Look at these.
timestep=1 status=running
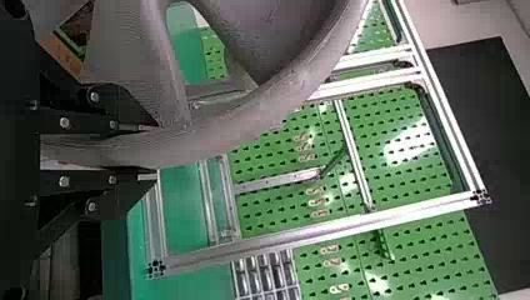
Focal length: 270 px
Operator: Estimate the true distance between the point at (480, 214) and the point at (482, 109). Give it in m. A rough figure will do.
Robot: 0.5
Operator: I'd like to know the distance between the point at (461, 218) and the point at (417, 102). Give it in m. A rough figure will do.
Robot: 0.6
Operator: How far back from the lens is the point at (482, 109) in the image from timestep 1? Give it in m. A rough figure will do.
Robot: 1.4
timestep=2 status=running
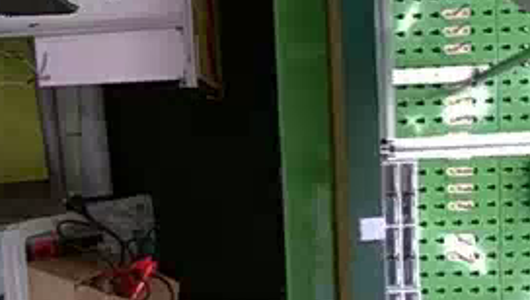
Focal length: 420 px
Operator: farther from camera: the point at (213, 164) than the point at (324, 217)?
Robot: Yes.
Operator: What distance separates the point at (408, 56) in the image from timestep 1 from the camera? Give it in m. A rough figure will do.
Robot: 0.4
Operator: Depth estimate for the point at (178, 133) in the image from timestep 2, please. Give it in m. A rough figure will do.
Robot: 1.3
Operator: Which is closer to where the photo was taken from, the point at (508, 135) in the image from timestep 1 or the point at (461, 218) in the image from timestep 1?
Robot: point at (461, 218) in the image from timestep 1
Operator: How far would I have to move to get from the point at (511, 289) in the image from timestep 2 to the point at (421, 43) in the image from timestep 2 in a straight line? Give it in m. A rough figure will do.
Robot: 0.8
